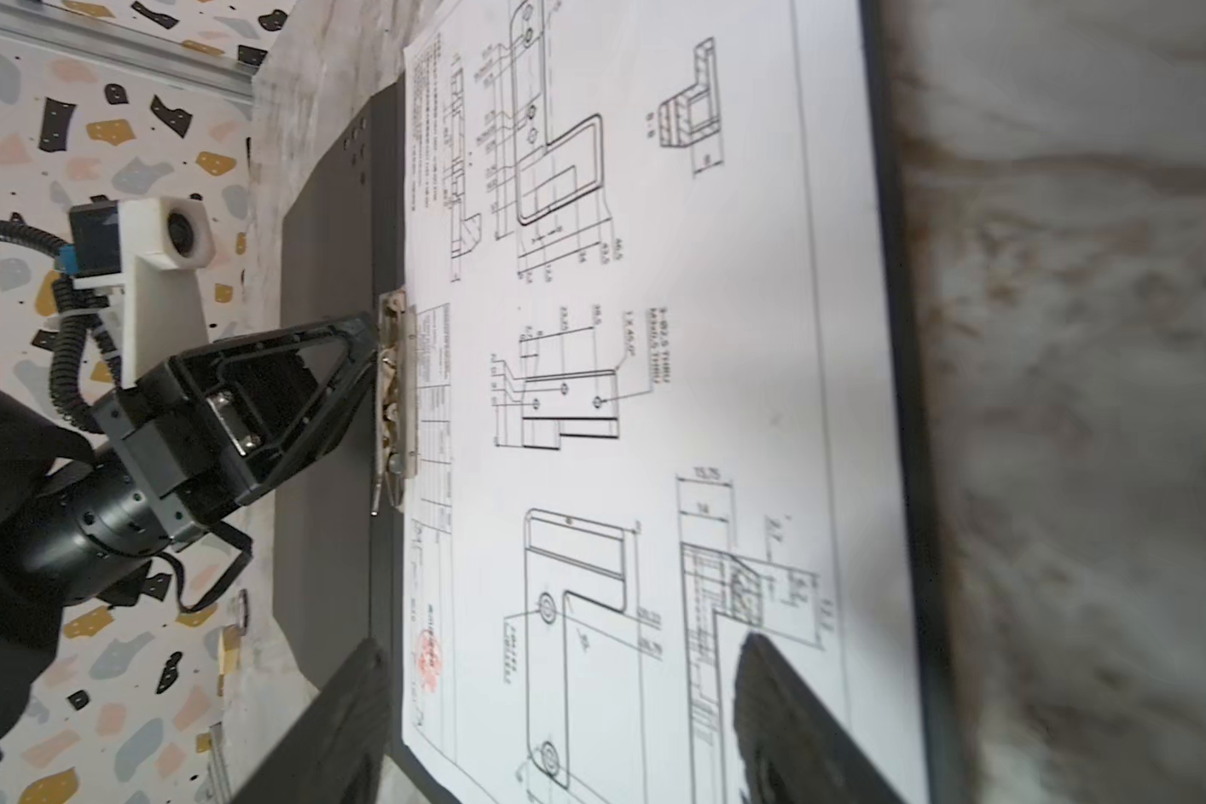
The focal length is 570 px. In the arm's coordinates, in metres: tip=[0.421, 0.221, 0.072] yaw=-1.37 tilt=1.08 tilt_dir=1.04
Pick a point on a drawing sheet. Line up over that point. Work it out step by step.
Drawing sheet: pixel (652, 498)
Spot straight below the gripper: (736, 613)
Offset right in the image ≈ -0.022 m
Offset up in the image ≈ 0.021 m
Image right, in the arm's axes = (cos(yaw), sin(yaw)) = (cos(-1.37), sin(-1.37)) = (0.199, -0.980)
Image up, in the arm's axes = (-sin(yaw), cos(yaw)) = (0.980, 0.199)
Move = offset right × image right + offset up × image up = -0.022 × (0.199, -0.980) + 0.021 × (0.980, 0.199) = (0.016, 0.026) m
Target = tip + move = (0.421, 0.221) + (0.016, 0.026) = (0.437, 0.247) m
Length of the move = √(0.016² + 0.026²) = 0.031 m
Lined up before the move (within 0.02 m)? 0.031 ≥ 0.02, so no
